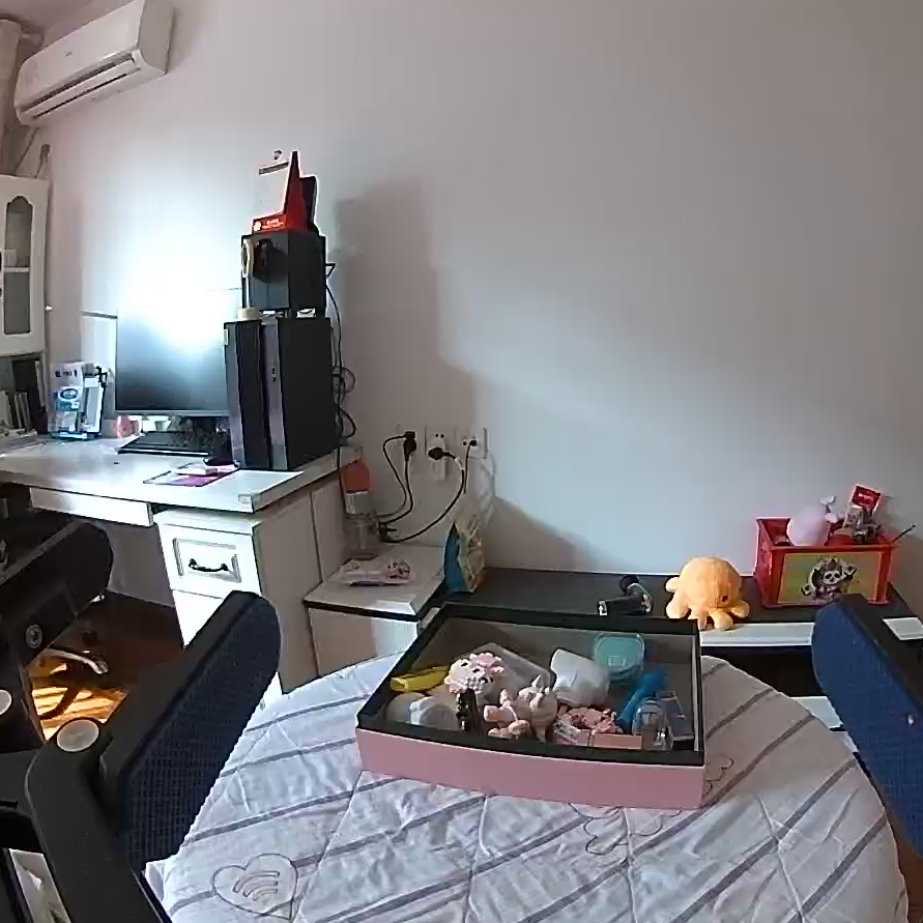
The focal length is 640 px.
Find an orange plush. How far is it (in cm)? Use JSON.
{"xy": [705, 589], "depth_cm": 137.4}
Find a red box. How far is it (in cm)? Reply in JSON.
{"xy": [786, 567], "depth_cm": 141.4}
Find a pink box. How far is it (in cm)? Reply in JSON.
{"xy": [521, 768], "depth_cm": 44.3}
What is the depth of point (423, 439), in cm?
174.0
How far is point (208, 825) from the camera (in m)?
0.369
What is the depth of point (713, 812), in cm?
41.4
